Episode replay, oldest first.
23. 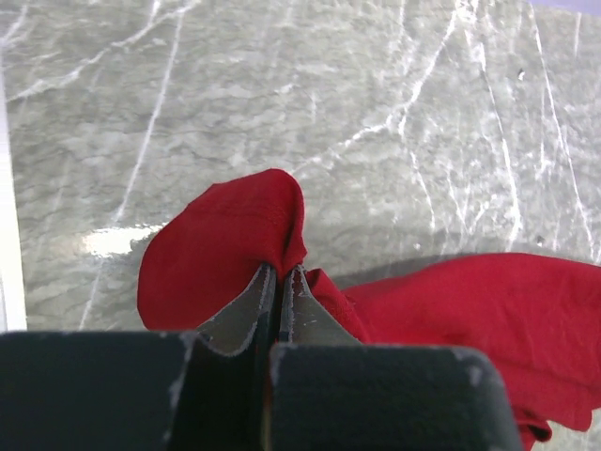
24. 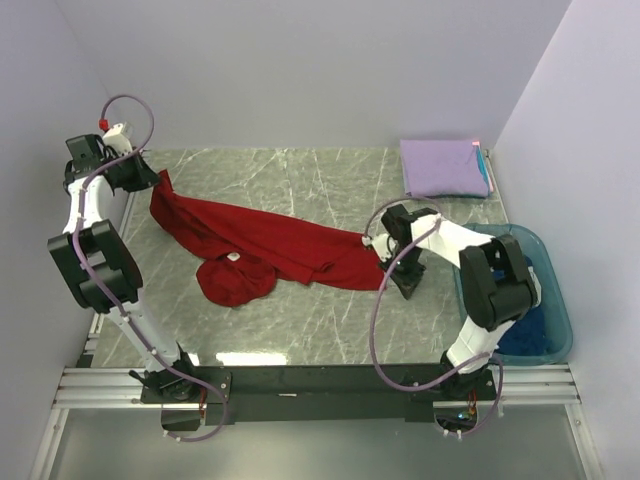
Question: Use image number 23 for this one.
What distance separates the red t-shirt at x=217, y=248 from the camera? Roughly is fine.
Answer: From where the picture was taken, the red t-shirt at x=217, y=248 is about 17 cm away.

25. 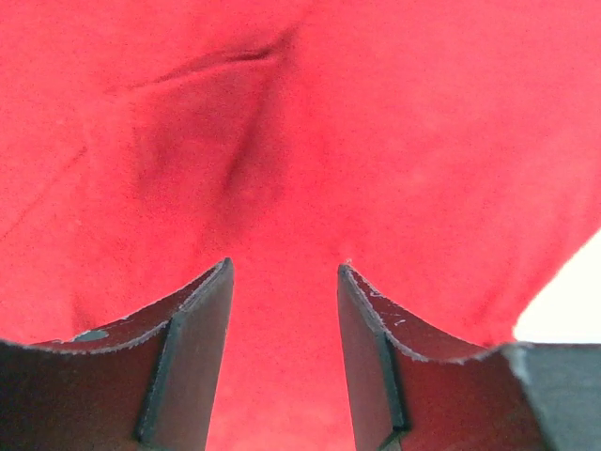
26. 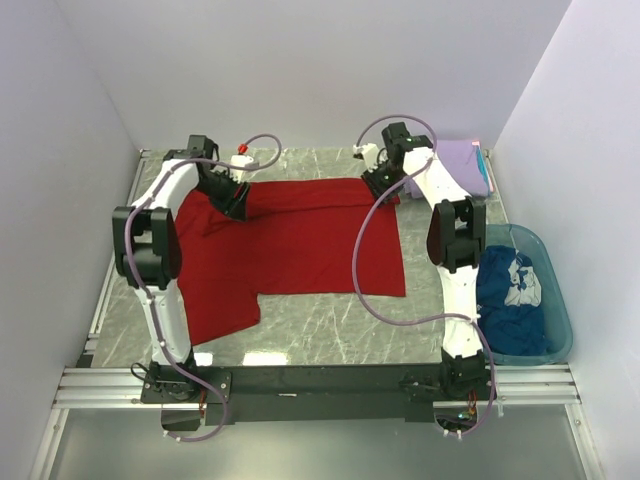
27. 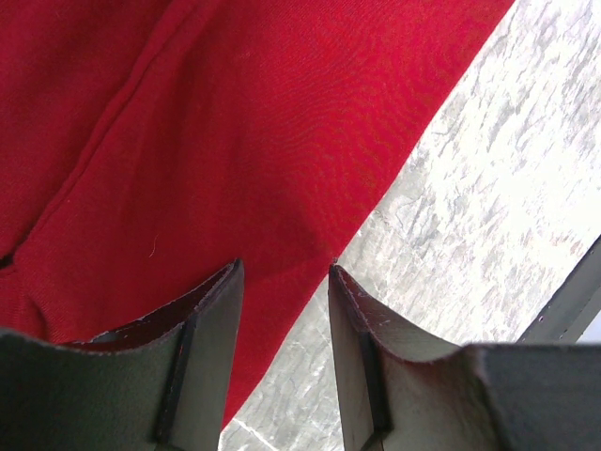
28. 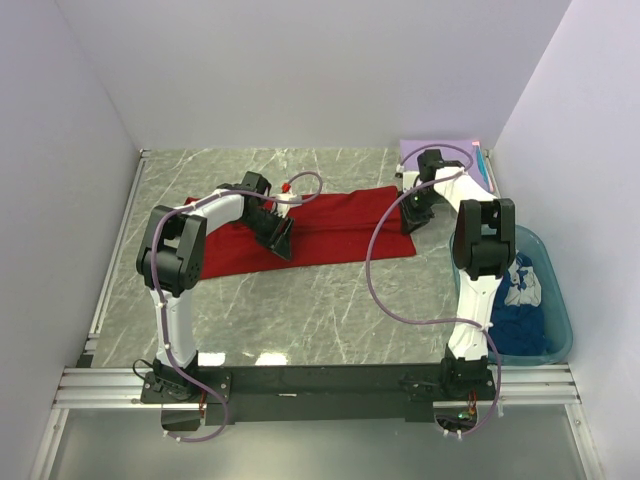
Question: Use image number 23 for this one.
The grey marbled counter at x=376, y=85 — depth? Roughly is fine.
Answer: The scene depth at the grey marbled counter at x=376, y=85 is 35 cm.

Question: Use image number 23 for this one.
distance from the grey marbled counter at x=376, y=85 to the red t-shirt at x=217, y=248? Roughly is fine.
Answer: The vector from the grey marbled counter at x=376, y=85 to the red t-shirt at x=217, y=248 has a length of 26 cm.

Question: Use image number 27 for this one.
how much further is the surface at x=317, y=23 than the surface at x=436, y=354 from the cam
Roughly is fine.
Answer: The offset in depth of the surface at x=317, y=23 relative to the surface at x=436, y=354 is 6 cm.

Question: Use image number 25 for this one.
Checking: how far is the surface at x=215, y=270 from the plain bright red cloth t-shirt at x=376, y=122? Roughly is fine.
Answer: As the crow flies, the surface at x=215, y=270 to the plain bright red cloth t-shirt at x=376, y=122 is 13 cm.

